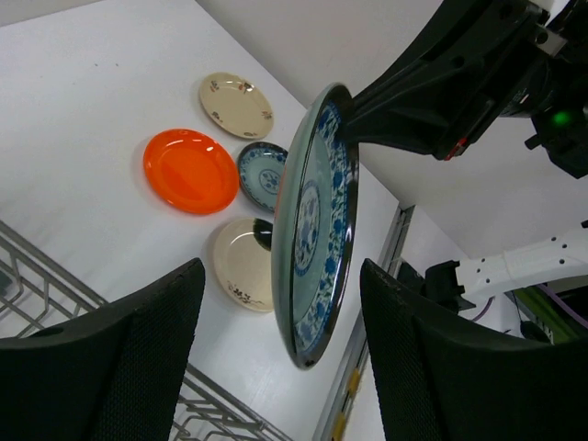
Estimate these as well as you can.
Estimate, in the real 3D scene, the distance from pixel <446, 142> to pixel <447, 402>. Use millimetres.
About 222 millimetres.
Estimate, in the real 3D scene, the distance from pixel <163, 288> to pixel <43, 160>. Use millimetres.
About 453 millimetres.
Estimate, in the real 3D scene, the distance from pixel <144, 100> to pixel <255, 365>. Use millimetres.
About 444 millimetres.
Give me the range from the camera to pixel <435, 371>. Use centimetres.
Somewhere near 6.7 centimetres.
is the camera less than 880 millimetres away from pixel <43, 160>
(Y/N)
Y
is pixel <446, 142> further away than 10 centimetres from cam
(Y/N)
Y
